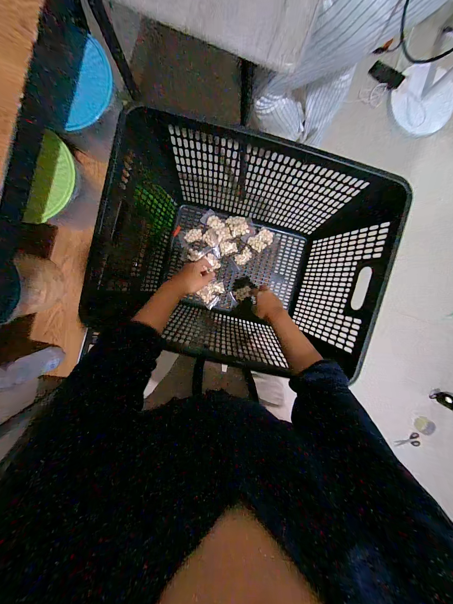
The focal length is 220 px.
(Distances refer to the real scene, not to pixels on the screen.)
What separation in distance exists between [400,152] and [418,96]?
0.807 feet

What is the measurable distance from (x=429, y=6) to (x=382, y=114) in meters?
0.383

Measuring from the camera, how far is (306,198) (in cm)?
55.3

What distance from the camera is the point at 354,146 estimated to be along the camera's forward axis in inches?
56.94

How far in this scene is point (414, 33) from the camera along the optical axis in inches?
43.27

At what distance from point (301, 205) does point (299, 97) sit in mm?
560

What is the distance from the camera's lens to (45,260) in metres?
0.620

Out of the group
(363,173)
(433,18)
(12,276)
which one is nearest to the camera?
(363,173)

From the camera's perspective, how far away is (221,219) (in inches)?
27.96

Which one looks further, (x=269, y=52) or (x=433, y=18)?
(x=433, y=18)

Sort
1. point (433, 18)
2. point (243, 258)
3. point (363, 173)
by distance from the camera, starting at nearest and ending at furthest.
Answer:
point (363, 173)
point (243, 258)
point (433, 18)

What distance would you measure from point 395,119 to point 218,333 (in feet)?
5.230

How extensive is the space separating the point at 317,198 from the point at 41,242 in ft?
2.448

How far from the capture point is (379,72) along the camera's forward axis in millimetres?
1186

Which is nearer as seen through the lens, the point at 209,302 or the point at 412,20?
the point at 209,302

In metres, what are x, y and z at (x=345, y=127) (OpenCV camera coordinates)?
(0.754, -1.105, 1.410)

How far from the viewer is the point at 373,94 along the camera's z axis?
1244 millimetres

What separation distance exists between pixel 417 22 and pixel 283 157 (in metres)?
1.468

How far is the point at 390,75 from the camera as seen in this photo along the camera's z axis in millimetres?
1168

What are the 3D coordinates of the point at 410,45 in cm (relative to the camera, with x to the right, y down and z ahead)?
(93.1, -129.4, 112.8)

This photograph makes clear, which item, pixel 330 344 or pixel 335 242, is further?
pixel 335 242

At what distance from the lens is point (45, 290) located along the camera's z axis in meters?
0.640

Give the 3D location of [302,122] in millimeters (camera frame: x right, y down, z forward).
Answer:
(311, -732, 909)
